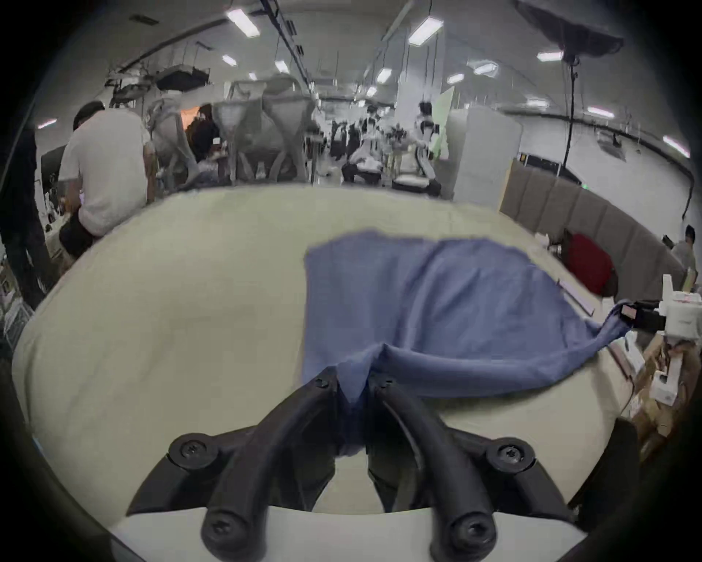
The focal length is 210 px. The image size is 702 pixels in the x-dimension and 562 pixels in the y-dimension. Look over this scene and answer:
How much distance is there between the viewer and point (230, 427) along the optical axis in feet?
0.44

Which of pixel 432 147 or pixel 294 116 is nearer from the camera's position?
pixel 294 116

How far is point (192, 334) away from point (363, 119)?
385.8cm

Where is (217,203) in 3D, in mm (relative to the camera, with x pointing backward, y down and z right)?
(-631, -288, -495)

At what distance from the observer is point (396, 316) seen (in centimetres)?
26.7

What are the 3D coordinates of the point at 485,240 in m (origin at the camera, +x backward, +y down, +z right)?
(-0.504, -0.114, 0.377)

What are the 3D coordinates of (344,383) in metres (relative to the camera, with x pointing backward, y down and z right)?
(-0.095, 0.051, -0.004)

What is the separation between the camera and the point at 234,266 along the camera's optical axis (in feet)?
1.07

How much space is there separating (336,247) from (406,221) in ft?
0.98

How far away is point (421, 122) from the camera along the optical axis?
7.172 feet

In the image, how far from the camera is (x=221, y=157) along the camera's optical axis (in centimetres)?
112.2

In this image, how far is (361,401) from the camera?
0.09m

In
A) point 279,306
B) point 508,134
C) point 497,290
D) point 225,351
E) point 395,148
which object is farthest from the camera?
point 395,148

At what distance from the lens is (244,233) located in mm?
431

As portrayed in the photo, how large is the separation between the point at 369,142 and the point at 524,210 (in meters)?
3.13

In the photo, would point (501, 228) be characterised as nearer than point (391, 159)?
Yes

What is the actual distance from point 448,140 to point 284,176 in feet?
10.45

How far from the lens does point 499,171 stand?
2.43 meters

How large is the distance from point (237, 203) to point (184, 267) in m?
0.40

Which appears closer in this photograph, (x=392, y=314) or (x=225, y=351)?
(x=225, y=351)

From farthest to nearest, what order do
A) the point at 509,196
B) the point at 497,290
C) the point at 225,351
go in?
the point at 509,196
the point at 497,290
the point at 225,351

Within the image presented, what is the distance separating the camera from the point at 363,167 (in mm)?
3272

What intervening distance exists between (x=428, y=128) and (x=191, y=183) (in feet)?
9.11
